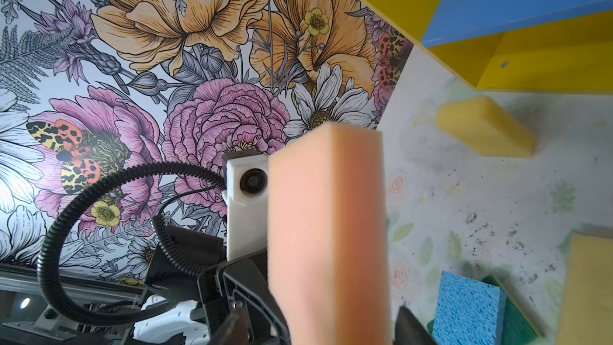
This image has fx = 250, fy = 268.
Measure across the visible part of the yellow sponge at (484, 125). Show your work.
True span ≈ 12.3 cm
Edges: (451, 103), (530, 157)
Span in pixels = √((530 - 451)² + (157 - 103)²) = 96 px
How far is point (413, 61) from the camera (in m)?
0.63
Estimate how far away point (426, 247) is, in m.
0.42
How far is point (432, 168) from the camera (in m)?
0.46
